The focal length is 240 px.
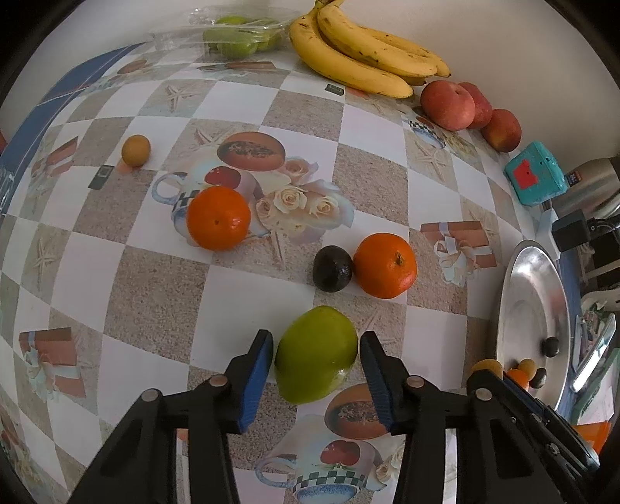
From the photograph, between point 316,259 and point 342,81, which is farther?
point 342,81

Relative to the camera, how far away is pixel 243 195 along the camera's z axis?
0.491 feet

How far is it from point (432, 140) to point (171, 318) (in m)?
0.296

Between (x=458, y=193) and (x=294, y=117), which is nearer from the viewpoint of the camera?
(x=294, y=117)

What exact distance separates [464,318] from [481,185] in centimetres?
17.0

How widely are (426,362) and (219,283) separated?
5.91 inches

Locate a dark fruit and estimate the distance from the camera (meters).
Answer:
(332, 268), 0.130 meters

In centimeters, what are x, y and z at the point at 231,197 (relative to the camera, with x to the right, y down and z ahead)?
(-4.4, -4.0, 11.8)

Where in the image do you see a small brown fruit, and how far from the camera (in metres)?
(136, 150), 0.120 metres

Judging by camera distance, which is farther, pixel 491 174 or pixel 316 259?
pixel 491 174

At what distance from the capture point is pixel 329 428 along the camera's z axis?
0.407 ft

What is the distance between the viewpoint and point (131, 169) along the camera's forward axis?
0.440ft

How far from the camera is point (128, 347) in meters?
0.108

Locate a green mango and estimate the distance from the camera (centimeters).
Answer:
(316, 355), 10.4 centimeters

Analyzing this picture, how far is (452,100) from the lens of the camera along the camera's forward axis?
0.625 ft

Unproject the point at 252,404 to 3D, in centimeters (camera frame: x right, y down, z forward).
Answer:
(-2.3, 4.9, 7.8)

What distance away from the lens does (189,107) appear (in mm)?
157

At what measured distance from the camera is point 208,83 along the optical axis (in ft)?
0.551

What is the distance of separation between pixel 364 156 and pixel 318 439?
213mm

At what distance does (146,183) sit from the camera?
0.135 m

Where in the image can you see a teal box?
(537, 178)
